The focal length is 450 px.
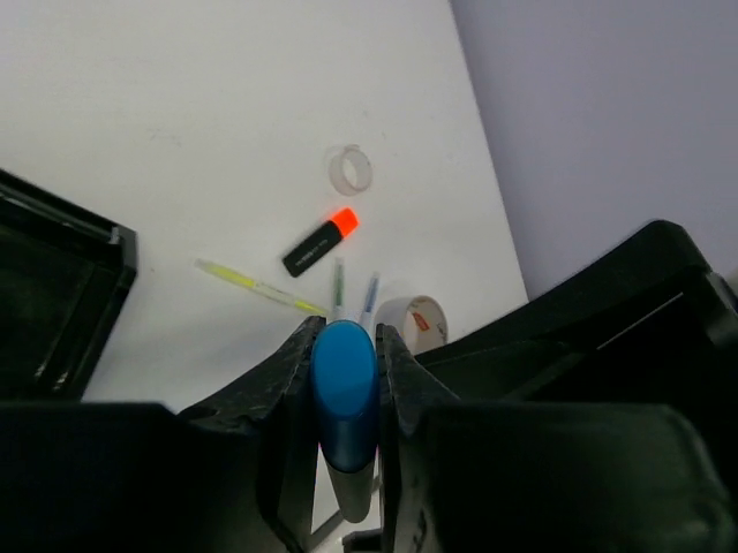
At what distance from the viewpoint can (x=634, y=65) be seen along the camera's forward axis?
25.39 inches

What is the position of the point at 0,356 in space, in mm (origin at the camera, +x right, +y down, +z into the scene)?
(-232, 48, 282)

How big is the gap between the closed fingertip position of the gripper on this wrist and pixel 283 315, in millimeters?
297

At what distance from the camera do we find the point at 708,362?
0.133 m

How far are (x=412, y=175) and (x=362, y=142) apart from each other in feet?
0.308

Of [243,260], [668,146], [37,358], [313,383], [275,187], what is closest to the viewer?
[313,383]

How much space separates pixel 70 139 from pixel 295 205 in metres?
0.200

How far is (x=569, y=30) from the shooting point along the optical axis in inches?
26.99

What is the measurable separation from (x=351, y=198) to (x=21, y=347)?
0.339 metres

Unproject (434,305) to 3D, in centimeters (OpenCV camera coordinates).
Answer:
(7.8, 3.0, 54.1)

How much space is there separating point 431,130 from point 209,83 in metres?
0.345

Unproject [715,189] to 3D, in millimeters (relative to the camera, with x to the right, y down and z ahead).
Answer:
(486, -128, 628)

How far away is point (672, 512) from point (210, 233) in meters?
0.400

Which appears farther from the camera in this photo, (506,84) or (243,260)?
(506,84)

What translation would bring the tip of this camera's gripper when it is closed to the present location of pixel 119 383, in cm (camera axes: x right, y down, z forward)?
(-17.6, 5.8, 17.9)

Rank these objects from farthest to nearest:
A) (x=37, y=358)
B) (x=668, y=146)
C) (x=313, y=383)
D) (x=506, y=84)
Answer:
1. (x=506, y=84)
2. (x=668, y=146)
3. (x=37, y=358)
4. (x=313, y=383)

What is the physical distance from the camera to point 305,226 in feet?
1.540

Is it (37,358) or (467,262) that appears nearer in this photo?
(37,358)

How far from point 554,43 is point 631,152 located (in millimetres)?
210

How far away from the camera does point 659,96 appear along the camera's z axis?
63.8 centimetres

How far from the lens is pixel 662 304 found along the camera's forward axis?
0.150 metres

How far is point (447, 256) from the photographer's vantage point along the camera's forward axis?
2.124 feet

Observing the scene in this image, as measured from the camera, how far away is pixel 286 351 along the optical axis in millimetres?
109

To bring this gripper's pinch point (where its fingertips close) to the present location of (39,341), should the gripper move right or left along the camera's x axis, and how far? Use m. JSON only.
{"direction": "left", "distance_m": 0.212}

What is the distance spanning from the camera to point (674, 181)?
2.155 ft

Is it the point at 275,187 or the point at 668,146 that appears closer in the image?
the point at 275,187

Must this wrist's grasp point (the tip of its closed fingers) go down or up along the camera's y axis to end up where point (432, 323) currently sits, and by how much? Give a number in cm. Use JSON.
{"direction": "down", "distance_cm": 3.4}
